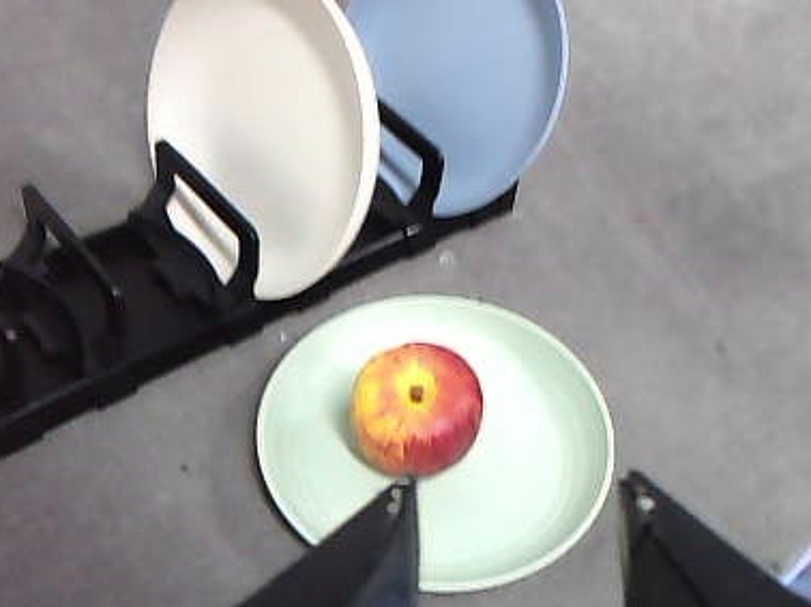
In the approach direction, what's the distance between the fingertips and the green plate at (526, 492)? Looks like 375 millimetres.
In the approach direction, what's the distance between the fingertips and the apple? Looks like 360 millimetres.
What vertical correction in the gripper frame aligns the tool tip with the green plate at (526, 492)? Move the gripper 219 millimetres down.
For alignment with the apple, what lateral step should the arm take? About 56 millimetres left, I think.
